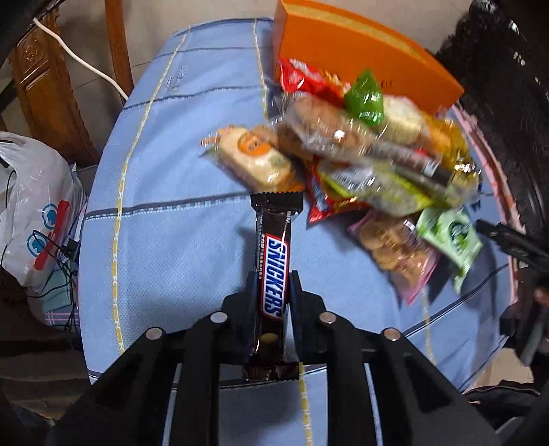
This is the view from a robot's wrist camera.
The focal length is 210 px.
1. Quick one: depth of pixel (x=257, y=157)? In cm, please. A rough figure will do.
17 centimetres
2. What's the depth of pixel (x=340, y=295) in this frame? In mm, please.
167 millimetres
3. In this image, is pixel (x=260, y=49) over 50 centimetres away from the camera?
no
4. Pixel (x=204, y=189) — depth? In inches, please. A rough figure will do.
7 inches
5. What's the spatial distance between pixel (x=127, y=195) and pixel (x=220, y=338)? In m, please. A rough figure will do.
0.17 metres
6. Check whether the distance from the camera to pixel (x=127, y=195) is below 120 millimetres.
no
